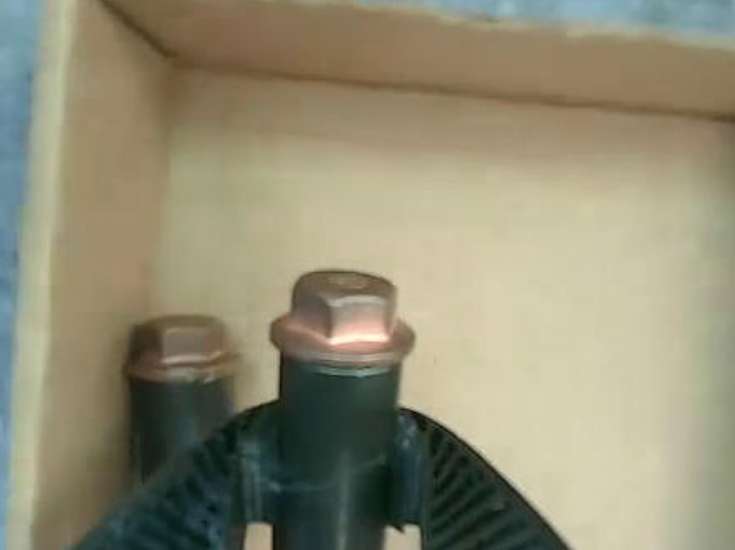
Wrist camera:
The camera's distance to the point at (397, 430) comes out to 4.6 in.
The camera's distance to the point at (555, 399) is greater than its distance to the point at (37, 500) by 2.2 in.
The point at (415, 130) lies at roughly 6.2 in from the camera.
Between the point at (280, 440) and the point at (459, 367), the one that lies farther from the camera is the point at (459, 367).
The camera sees the point at (617, 455) at a depth of 6.5 in.
